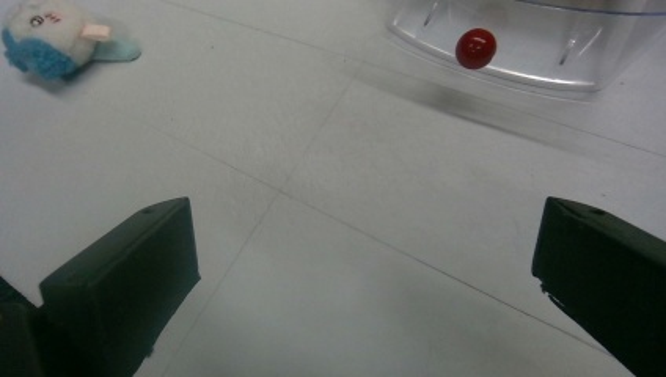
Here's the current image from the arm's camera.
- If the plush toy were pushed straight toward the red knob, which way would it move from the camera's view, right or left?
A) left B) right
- B
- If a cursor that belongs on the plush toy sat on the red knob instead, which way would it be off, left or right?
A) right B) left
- A
